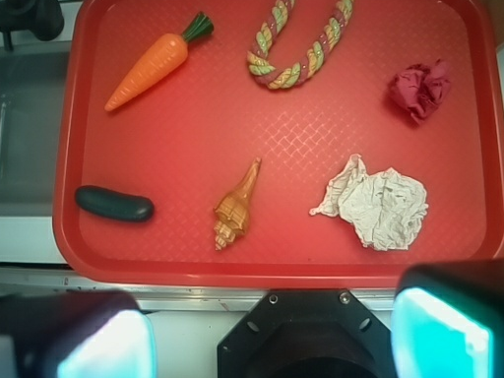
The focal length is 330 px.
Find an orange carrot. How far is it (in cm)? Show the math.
Location: (152, 67)
Edge pixels: (110, 111), (206, 15)
Size in pixels = √((206 - 110)² + (111 - 15)²) = 136 px
Real size ≈ 12.2 cm
Distance = focal length · real size / size in pixels = 330 · 12.2 / 136 = 29.6 cm
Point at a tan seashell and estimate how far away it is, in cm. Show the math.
Location: (236, 207)
Edge pixels: (220, 200), (249, 206)
Size in pixels = √((249 - 220)² + (206 - 200)²) = 30 px
Real size ≈ 2.4 cm
Distance = focal length · real size / size in pixels = 330 · 2.4 / 30 = 26.4 cm
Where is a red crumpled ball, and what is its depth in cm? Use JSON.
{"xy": [420, 89], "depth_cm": 28.2}
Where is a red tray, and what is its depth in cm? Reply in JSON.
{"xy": [479, 137], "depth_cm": 29.6}
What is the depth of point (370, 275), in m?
0.272
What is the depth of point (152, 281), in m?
0.271
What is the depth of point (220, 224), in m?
0.263
